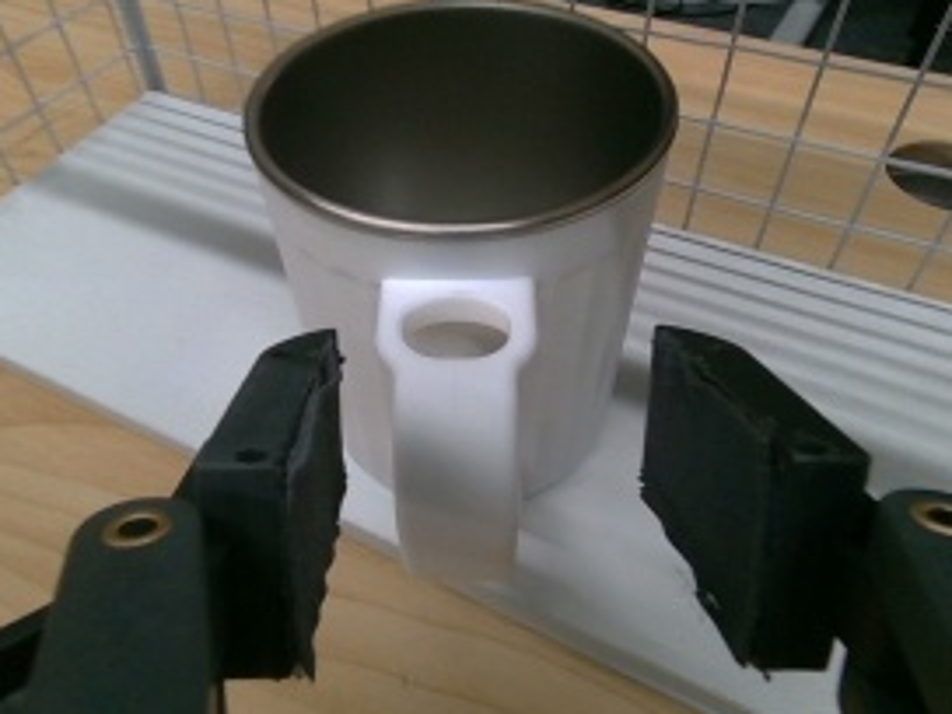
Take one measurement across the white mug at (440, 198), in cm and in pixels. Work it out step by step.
Actual size ≈ 12.7 cm
Endpoints: (373, 475), (488, 3)
Size in pixels = √((488 − 373)² + (475 − 3)²) = 486 px
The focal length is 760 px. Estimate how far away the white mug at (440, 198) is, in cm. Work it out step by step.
Depth = focal length × actual size ÷ size in pixels = 760 × 12.7 ÷ 486 = 19.9 cm
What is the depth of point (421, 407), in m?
0.109
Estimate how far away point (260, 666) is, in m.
0.075
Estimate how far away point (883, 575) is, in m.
0.066
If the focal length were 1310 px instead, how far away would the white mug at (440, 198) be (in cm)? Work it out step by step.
Depth = focal length × actual size ÷ size in pixels = 1310 × 12.7 ÷ 486 = 34.2 cm
